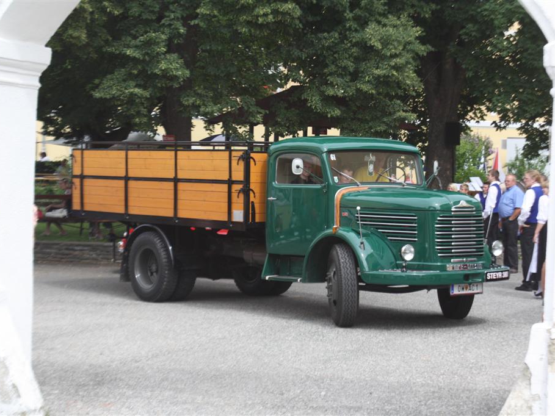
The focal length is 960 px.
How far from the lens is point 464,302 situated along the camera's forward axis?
11.6 m

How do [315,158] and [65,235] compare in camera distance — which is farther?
[65,235]

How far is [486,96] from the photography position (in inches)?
886

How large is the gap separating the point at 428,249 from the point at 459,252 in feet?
1.45

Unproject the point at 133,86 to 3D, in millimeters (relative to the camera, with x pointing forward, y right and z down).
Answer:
(18522, -2794, -2350)

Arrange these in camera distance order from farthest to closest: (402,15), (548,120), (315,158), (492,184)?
(548,120), (402,15), (492,184), (315,158)

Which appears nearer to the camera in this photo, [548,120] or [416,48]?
[416,48]

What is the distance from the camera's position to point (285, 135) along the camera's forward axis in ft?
65.7

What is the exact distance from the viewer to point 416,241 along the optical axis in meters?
11.0

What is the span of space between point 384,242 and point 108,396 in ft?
15.5

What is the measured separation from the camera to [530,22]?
20.2m

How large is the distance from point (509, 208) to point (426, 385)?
8.93 meters

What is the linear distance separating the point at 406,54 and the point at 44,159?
16.2 metres

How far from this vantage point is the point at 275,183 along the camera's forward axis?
484 inches

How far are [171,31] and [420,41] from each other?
21.4 feet

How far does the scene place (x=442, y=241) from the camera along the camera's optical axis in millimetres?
11015

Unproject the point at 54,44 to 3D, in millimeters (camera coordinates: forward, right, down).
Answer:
(18266, -4275, -3125)

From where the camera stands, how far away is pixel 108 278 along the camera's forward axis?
16.6m

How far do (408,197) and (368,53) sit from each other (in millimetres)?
8756

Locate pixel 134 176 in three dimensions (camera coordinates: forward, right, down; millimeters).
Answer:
(14125, -2122, -465)

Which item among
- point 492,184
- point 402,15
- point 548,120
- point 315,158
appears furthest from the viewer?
point 548,120

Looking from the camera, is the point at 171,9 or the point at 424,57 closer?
the point at 171,9

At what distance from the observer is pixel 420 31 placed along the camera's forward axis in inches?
780
